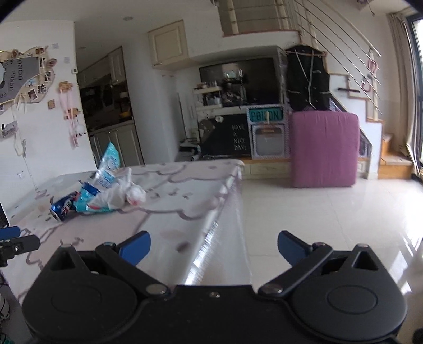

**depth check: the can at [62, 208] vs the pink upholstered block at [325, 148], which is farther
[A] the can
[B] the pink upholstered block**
B

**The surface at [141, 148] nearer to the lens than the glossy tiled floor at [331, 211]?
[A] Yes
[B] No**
B

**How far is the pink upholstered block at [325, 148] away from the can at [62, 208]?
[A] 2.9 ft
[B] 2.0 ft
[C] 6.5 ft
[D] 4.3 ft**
C

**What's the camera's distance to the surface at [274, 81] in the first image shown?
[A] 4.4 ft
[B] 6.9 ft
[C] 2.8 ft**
B

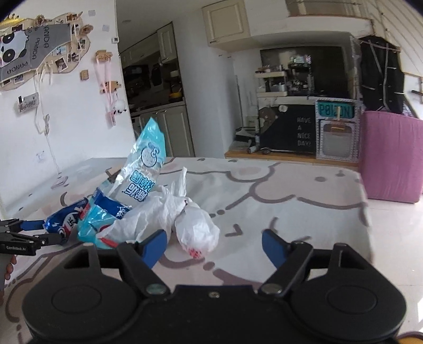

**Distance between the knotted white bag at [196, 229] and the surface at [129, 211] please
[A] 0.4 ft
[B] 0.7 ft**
A

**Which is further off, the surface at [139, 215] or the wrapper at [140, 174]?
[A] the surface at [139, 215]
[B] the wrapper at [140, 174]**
B

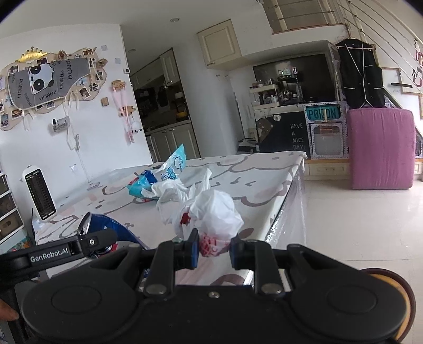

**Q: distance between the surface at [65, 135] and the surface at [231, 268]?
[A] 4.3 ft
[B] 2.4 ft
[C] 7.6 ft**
A

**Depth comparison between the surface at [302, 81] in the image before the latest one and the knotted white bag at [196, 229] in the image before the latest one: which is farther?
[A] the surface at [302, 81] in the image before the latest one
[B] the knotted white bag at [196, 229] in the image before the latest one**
A

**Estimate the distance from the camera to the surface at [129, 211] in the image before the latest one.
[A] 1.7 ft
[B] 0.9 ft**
B

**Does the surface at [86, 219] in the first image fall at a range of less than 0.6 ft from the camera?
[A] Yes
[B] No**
B

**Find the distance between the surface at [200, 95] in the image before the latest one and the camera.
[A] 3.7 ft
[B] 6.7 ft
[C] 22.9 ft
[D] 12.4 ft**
B

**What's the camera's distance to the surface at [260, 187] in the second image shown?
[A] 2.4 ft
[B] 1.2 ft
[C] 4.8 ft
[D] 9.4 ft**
B

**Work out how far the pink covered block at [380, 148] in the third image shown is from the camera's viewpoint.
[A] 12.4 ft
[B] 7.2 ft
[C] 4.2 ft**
C

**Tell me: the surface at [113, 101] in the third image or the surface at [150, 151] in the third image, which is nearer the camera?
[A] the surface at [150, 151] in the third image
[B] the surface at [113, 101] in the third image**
B

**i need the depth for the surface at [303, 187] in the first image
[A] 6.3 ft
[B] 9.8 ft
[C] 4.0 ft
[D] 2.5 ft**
A

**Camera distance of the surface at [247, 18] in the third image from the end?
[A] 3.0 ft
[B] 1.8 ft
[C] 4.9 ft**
C

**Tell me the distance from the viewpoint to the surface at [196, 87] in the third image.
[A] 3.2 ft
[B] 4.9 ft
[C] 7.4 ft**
C

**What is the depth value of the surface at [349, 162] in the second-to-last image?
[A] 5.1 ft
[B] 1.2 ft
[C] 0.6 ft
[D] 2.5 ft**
A

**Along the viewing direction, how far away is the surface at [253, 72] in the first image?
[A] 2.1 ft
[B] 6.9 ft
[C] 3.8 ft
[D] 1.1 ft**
B

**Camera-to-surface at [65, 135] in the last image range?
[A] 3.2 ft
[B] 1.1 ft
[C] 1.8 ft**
A

